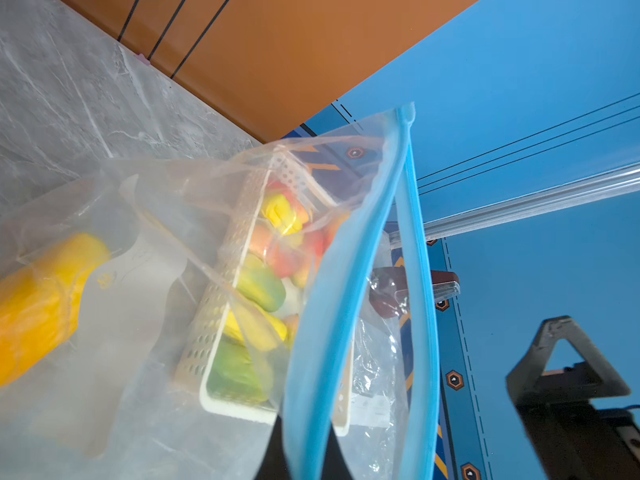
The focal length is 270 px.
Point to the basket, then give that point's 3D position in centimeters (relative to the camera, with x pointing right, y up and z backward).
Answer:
(215, 315), at (-11.7, -7.8, -29.1)

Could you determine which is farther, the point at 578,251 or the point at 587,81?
the point at 578,251

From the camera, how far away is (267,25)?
1.135 ft

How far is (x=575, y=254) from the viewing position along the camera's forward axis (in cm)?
68.9

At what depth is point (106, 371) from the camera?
0.253 m

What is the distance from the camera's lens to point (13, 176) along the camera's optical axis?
0.228 metres

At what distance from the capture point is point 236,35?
355 mm

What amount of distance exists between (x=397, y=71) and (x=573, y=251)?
628 mm

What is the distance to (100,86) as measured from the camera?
302 millimetres

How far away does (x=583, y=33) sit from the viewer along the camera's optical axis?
38.0 cm

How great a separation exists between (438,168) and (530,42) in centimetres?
27.3

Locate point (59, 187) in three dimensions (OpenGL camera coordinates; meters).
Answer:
(-0.262, 0.050, -0.252)

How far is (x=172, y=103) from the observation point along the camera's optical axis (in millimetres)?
374

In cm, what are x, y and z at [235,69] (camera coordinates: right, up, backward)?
(-13.1, 24.4, -40.0)

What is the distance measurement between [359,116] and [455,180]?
13.15 inches

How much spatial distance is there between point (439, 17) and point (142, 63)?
39.9 centimetres

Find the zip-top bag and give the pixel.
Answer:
(144,324)

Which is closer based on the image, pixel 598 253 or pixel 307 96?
pixel 307 96

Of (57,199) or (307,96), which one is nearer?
(57,199)
